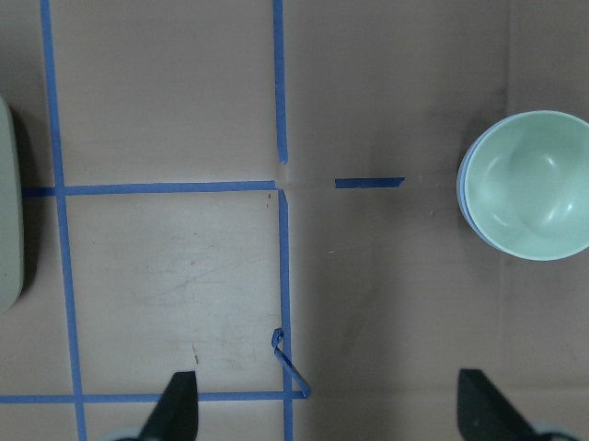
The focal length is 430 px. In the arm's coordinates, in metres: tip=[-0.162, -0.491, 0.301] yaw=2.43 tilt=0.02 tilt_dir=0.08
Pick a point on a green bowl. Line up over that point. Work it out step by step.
Green bowl: pixel (526, 176)
Spot straight below the gripper: (311, 242)
Gap right in the picture ≈ 0.224 m
Gap up in the picture ≈ 0.068 m
Picture right, in the arm's axes = (cos(yaw), sin(yaw)) = (cos(2.43), sin(2.43)) = (-0.757, 0.653)
Picture up, in the arm's axes = (-sin(yaw), cos(yaw)) = (-0.653, -0.757)
Move = gap right * picture right + gap up * picture up = 0.224 * (-0.757, 0.653) + 0.068 * (-0.653, -0.757) = (-0.214, 0.095) m
New position = tip + move = (-0.162, -0.491) + (-0.214, 0.095) = (-0.376, -0.396) m
Length of the move = sqrt((-0.214)^2 + 0.095^2) = 0.234 m
Lined up already (within 0.02 m)? 0.234 >= 0.02, so no
